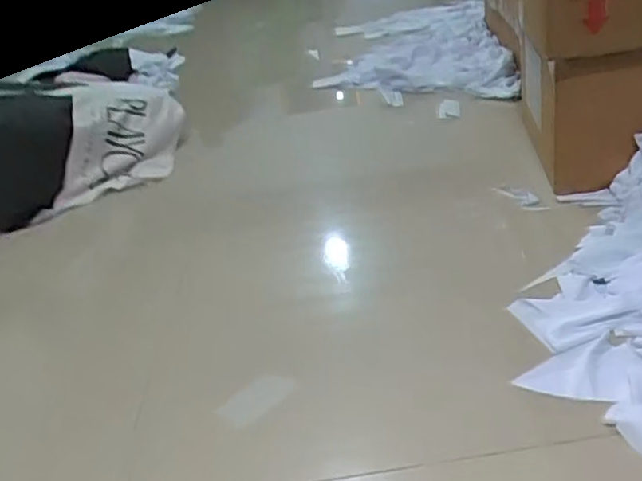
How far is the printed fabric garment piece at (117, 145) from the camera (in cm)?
132.1
